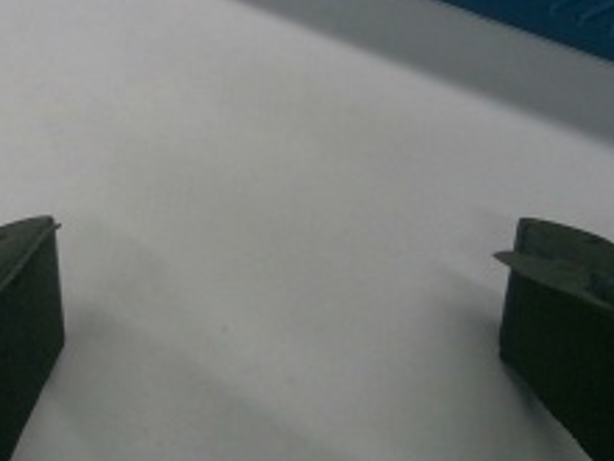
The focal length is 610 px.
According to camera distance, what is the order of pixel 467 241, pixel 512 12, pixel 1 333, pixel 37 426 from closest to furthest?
pixel 1 333 < pixel 37 426 < pixel 467 241 < pixel 512 12

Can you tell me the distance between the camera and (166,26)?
0.14 meters

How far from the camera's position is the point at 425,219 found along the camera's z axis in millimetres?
123

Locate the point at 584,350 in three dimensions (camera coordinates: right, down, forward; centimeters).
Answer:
(3.3, 1.4, 7.8)

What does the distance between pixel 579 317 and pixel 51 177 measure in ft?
0.31

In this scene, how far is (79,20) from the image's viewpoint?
0.14 metres

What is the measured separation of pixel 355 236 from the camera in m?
0.12

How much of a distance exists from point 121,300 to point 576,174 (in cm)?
9.5

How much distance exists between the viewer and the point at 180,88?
0.13 m

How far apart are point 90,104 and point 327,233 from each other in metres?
0.06

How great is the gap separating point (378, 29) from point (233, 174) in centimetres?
5.3

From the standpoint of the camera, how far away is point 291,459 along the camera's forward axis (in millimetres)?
100

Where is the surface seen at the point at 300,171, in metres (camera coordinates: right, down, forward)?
(-0.002, -0.012, 0.125)

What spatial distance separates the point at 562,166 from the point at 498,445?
0.06 meters

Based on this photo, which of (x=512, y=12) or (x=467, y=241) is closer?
(x=467, y=241)

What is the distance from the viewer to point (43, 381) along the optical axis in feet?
0.30

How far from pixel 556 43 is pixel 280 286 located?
3.53 inches

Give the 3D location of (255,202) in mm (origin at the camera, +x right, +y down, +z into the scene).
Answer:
(-11, -6, 121)

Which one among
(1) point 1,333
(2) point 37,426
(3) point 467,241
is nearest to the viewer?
(1) point 1,333

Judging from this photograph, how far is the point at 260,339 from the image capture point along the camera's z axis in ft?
0.36

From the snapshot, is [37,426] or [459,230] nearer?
[37,426]

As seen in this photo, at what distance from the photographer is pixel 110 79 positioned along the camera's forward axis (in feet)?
0.43

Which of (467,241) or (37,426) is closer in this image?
(37,426)
